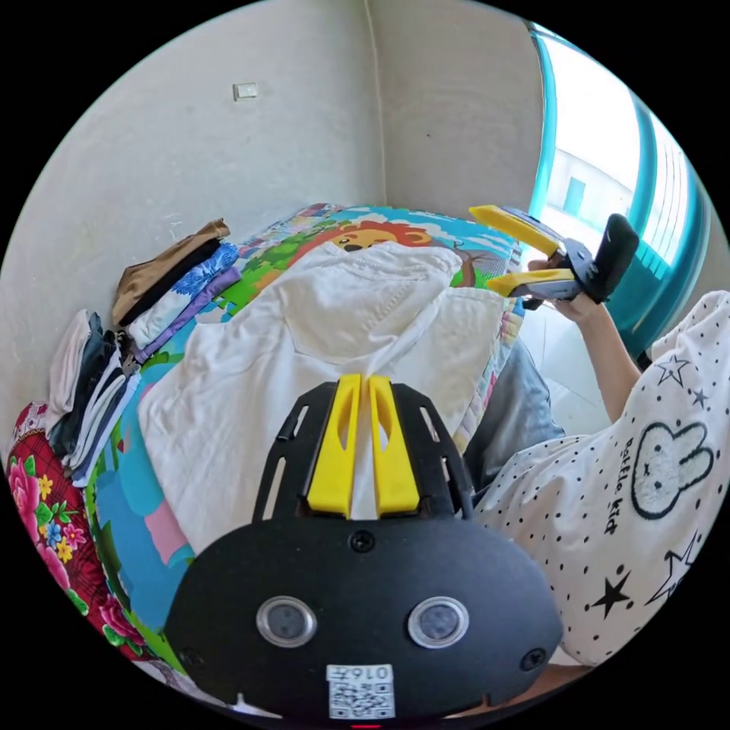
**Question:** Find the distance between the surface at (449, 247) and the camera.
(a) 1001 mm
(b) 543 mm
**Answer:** (b)

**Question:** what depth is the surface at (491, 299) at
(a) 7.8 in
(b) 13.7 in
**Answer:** (b)

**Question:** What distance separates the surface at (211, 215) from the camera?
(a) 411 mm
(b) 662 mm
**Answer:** (b)

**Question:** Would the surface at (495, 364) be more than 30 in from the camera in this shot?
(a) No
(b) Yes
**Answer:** (a)

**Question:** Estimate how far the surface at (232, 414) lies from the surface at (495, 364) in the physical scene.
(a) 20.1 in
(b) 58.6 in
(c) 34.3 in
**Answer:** (a)

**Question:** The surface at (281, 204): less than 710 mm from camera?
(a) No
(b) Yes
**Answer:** (a)

